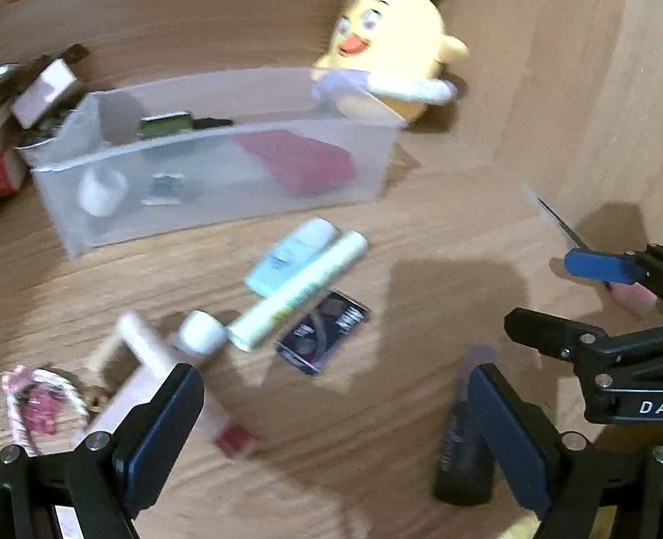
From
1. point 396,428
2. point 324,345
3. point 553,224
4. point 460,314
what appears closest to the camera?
point 396,428

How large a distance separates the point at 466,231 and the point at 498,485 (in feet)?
0.649

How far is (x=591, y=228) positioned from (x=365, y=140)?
244 mm

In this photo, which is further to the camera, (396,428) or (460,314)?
(460,314)

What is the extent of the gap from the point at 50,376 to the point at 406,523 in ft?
0.640

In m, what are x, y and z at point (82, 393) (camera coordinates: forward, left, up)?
(0.147, 0.134, -0.066)

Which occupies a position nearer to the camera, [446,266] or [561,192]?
[446,266]

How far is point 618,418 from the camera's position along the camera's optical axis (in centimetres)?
8.8

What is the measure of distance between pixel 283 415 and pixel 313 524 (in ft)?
0.180

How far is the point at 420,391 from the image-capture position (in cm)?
17.2

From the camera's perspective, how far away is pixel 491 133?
0.366 meters

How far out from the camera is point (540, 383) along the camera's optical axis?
17.6 cm

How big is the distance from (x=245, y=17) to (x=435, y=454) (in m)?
0.470

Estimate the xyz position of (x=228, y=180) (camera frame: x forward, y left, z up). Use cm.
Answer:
(22.7, 7.0, 6.0)

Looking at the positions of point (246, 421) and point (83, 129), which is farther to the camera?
point (83, 129)

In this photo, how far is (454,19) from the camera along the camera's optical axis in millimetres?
343

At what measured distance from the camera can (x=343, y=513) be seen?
0.410 ft

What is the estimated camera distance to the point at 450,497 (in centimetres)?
12.7

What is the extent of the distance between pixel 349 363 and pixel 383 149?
0.519 feet

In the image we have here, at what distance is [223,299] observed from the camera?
20.3 centimetres

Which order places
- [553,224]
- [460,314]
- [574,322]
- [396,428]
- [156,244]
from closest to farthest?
[574,322] < [396,428] < [460,314] < [156,244] < [553,224]

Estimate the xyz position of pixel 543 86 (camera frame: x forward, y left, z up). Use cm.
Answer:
(28.0, -21.7, 18.9)

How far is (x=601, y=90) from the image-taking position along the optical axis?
224 mm
